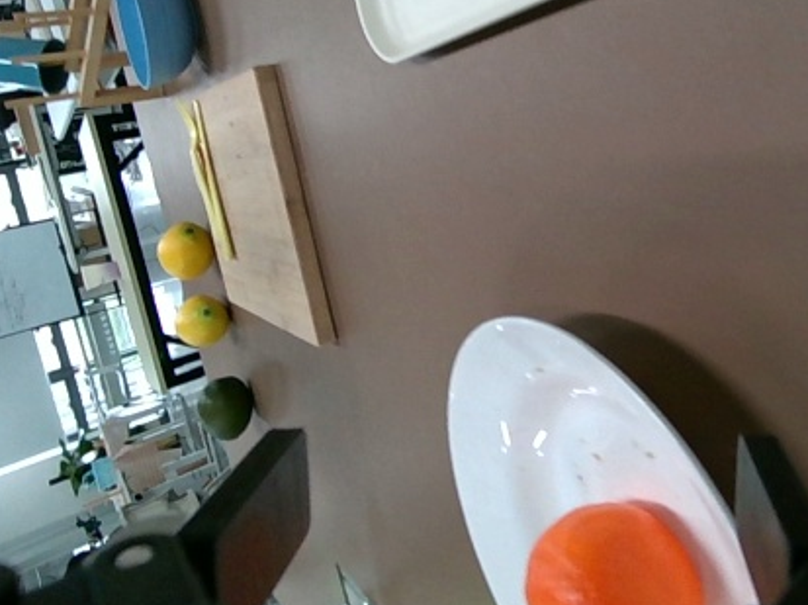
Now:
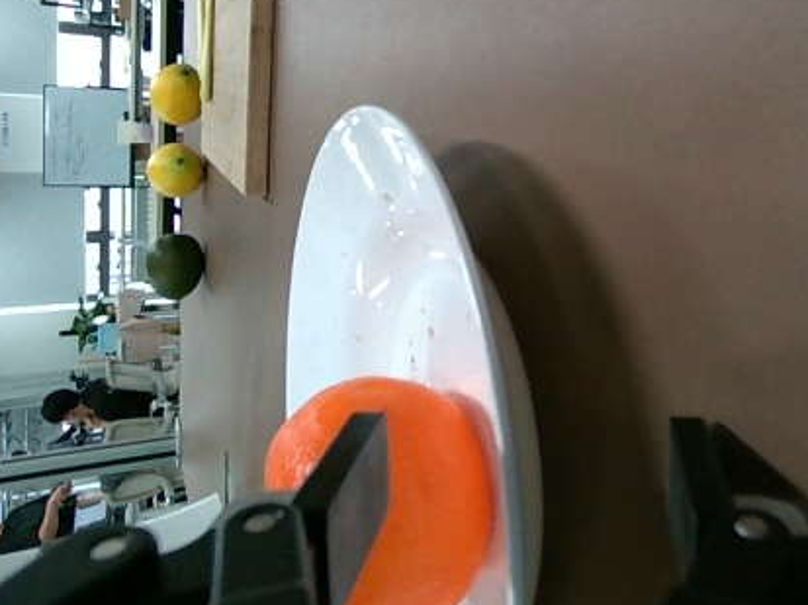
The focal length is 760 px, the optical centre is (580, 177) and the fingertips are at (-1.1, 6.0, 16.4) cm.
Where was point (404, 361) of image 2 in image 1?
[570, 479]
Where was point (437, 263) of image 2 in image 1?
[590, 407]
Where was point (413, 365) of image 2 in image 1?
[582, 481]
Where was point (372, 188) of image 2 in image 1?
[516, 370]
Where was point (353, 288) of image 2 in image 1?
[507, 441]
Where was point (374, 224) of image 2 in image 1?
[520, 393]
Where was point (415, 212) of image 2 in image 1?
[559, 376]
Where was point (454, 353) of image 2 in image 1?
[629, 470]
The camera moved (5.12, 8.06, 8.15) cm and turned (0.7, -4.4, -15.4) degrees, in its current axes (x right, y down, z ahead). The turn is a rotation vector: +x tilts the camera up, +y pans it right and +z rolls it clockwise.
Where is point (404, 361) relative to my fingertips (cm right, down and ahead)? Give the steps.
Same point in image 1: (570, 479)
Lens distortion: small
Without the rotation = (570, 479) rotated by (-0.7, 4.4, 15.4) degrees = (546, 483)
Disparity in x = 546 − 404 = 142 px
Pixels from centre = 546 − 580 = -34 px
Depth = (focal length × move right − pixels from centre × move ahead) ÷ disparity = (760 × 5.12 − (-34) × 8.15) ÷ 142 = (3891.2 − (-277.1)) ÷ 142 = 4168.3 ÷ 142 = 29.4 cm
Right of the camera = (x − centre x) × depth ÷ focal length = (404 − 580) × 29.4 ÷ 760 = -6.8 cm
Down from the camera = (y − centre y) × depth ÷ focal length = (361 − 177) × 29.4 ÷ 760 = 7.1 cm
From the fingertips = (right, down, depth) − fingertips = (-6.8, 7.1, 29.4) − (-1.1, 6.0, 16.4) = (-5.7, 1.1, 13.0) cm
Would the fingertips close on that exact spot? no
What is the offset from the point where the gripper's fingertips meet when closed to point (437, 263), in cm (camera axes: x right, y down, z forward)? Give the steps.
Same point in image 1: (590, 407)
Lens distortion: small
Without the rotation = (590, 407) rotated by (-0.7, 4.4, 15.4) degrees = (585, 419)
Disparity in y = 419 − 263 = 156 px
Pixels from centre = 419 − 177 = 242 px
Depth = (focal length × move down − pixels from centre × move ahead) ÷ disparity = (760 × 8.06 − 242 × 8.15) ÷ 156 = (6125.6 − 1972.3) ÷ 156 = 4153.3 ÷ 156 = 26.6 cm
Right of the camera = (x − centre x) × depth ÷ focal length = (437 − 580) × 26.6 ÷ 760 = -5.0 cm
Down from the camera = (y − centre y) × depth ÷ focal length = (263 − 177) × 26.6 ÷ 760 = 3.0 cm
From the fingertips = (right, down, depth) − fingertips = (-5.0, 3.0, 26.6) − (-1.1, 6.0, 16.4) = (-3.9, -3.0, 10.2) cm
Would the fingertips close on that exact spot? no
